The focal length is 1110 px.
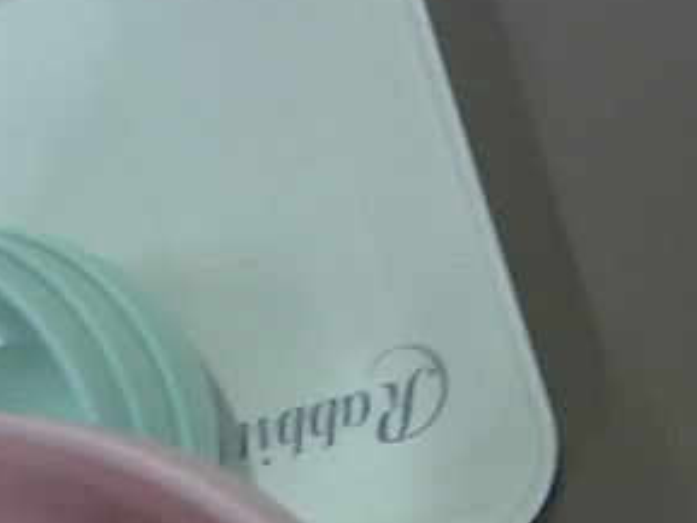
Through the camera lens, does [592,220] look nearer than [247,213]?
Yes

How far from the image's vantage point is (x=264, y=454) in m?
0.349

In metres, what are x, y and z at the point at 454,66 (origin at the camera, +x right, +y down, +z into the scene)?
(0.031, -0.056, 0.321)

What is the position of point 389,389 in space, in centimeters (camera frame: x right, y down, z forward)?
(1.2, 3.8, 33.2)

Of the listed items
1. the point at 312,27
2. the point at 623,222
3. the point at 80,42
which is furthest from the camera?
the point at 80,42

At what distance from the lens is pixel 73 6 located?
14.34 inches

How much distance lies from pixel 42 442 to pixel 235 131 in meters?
0.174

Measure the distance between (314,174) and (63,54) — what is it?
0.096 m

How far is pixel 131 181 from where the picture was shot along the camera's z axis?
1.182ft

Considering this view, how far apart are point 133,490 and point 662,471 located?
169mm

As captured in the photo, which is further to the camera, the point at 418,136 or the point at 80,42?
the point at 80,42

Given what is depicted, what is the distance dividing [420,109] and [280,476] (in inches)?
4.76

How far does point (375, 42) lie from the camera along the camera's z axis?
328 mm

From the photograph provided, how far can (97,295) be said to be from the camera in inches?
11.61

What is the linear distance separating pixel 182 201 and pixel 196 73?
0.040m

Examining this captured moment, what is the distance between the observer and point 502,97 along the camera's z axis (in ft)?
1.040

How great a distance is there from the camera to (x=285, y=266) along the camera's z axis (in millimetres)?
342

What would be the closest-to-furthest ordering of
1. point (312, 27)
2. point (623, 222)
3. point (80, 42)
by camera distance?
point (623, 222)
point (312, 27)
point (80, 42)

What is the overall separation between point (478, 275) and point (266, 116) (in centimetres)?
8.2

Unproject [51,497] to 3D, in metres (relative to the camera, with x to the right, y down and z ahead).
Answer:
(-0.052, 0.041, 0.195)

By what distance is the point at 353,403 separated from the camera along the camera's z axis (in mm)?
337

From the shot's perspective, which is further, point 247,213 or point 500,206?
point 247,213

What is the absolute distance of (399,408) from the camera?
1.088ft
